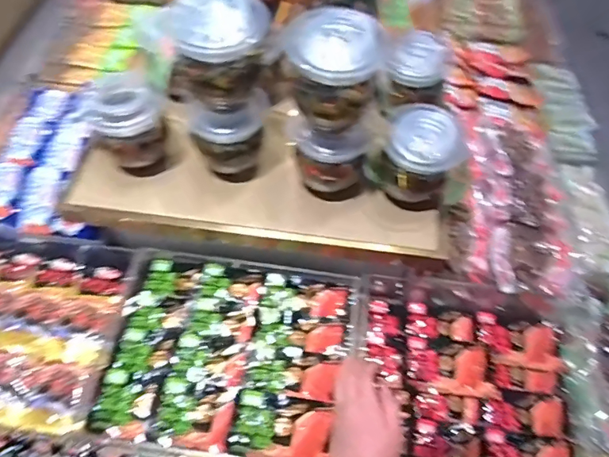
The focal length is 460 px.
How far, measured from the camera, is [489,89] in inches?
31.55

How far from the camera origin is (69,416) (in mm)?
539

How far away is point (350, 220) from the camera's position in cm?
56.4

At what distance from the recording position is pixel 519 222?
636 millimetres

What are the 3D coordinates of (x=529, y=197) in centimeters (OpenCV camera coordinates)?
(31.9, -4.3, 65.1)

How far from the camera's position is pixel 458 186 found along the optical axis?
0.574m

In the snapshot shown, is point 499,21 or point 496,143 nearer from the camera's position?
point 496,143

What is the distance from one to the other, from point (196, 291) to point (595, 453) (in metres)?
0.605

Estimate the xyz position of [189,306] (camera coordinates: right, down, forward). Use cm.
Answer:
(-14.9, 10.1, 59.0)

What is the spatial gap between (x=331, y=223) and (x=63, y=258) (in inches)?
15.13

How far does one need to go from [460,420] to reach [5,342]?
576 millimetres

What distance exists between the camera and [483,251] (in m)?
0.627

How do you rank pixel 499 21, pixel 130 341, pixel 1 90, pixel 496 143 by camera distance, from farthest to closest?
pixel 1 90 → pixel 499 21 → pixel 496 143 → pixel 130 341

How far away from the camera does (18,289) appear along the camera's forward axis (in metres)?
0.608

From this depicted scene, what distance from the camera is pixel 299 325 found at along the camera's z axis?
1.938 feet

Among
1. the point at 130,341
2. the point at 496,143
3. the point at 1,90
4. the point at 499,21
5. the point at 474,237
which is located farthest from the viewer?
the point at 1,90

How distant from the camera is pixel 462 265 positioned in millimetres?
623

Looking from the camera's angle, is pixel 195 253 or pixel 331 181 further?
pixel 195 253

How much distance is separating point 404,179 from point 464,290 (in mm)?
223

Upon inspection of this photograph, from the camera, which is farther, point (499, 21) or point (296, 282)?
point (499, 21)

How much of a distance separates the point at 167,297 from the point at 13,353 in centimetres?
19.4

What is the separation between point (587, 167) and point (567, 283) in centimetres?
49.2

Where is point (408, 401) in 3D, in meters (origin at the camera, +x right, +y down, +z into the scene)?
(0.136, 0.225, 0.596)
